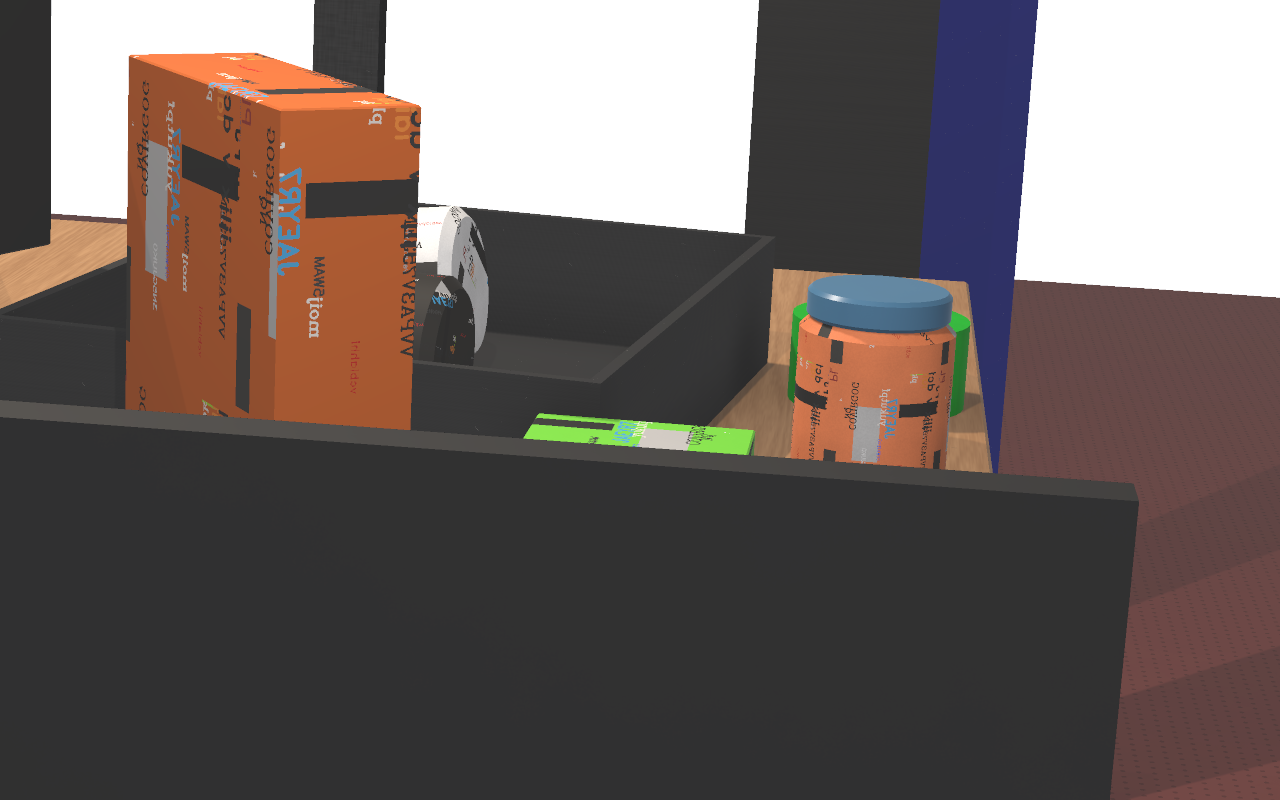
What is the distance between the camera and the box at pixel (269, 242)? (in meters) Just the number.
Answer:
1.10
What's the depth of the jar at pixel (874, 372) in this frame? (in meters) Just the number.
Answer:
1.33
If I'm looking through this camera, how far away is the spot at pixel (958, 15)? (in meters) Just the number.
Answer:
3.25
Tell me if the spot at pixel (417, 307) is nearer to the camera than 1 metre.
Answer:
Nope.
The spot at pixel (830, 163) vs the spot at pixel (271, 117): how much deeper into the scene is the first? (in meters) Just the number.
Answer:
1.56
